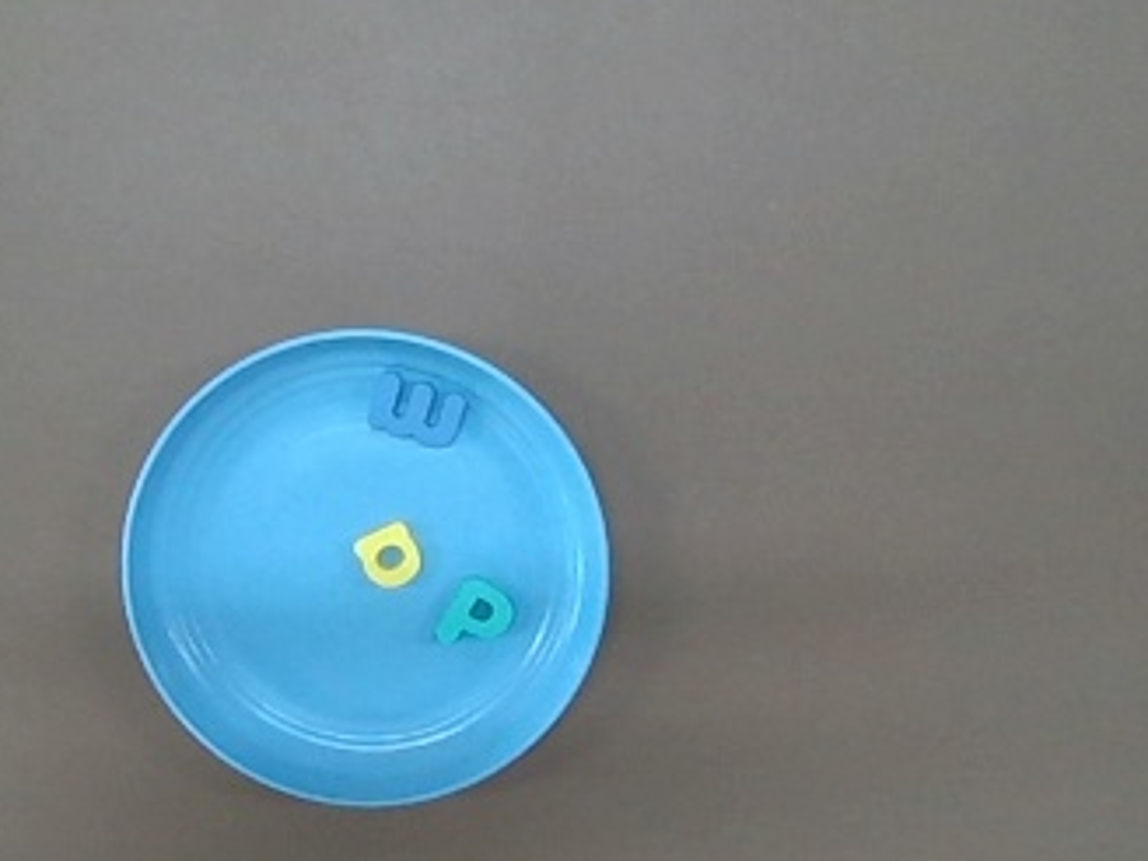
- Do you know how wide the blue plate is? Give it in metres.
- 0.197 metres
